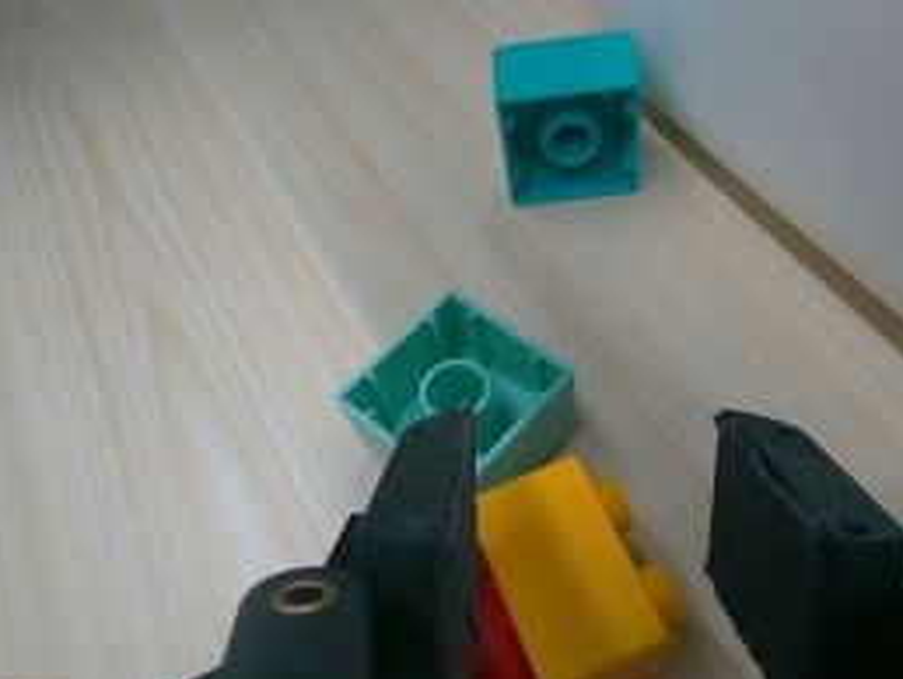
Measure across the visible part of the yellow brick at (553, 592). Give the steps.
Real size ~ 2.0 cm
Endpoints: (507, 613), (636, 558)
Size in the image = sqrt((636 - 507)**2 + (613 - 558)**2) = 140 px
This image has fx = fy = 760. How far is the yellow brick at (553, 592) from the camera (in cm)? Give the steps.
Distance from the camera = focal length * real size / size in the image = 760 * 2.0 / 140 = 10.9 cm
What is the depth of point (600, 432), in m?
0.155
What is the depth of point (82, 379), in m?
0.175
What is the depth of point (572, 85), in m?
0.163
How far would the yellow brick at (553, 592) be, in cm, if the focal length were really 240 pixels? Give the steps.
Distance from the camera = focal length * real size / size in the image = 240 * 2.0 / 140 = 3.4 cm
